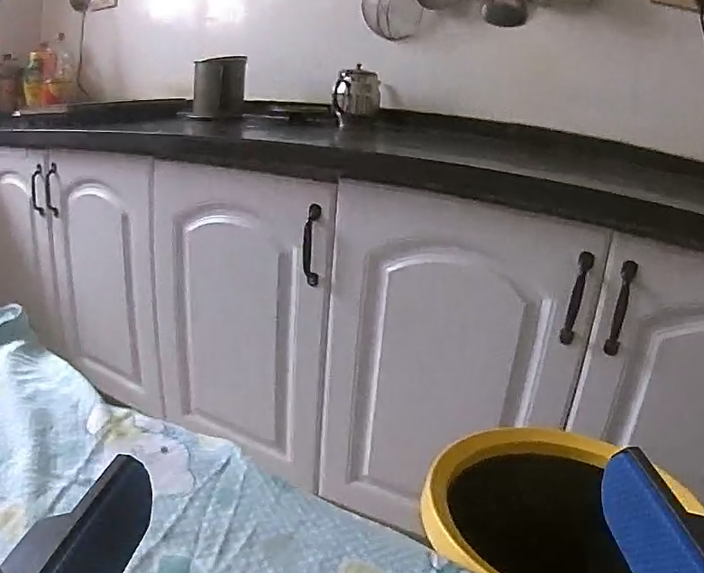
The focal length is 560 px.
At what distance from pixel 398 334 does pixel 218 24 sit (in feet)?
3.841

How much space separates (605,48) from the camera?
1.045 m

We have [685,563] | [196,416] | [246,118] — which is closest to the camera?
[685,563]

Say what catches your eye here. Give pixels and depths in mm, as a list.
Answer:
- trash bin (538, 550): 545 mm

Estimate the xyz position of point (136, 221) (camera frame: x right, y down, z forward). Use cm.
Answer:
(-42.7, -13.1, 104.0)

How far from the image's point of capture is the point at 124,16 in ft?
5.425

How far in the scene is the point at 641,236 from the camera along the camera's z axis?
2.030 ft

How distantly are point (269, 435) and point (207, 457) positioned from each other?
2.151 feet

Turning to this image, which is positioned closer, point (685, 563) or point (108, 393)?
point (685, 563)

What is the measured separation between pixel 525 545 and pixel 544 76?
0.986m

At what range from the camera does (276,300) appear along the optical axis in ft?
3.026

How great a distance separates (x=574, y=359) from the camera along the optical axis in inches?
27.82

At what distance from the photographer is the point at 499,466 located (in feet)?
1.706

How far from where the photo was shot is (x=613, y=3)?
39.54 inches

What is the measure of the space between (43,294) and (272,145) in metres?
0.869

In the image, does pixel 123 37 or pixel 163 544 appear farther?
pixel 123 37

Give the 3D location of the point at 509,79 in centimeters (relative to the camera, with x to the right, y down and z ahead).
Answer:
(35.5, -47.4, 117.1)

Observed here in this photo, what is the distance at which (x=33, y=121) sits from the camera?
1.184 meters
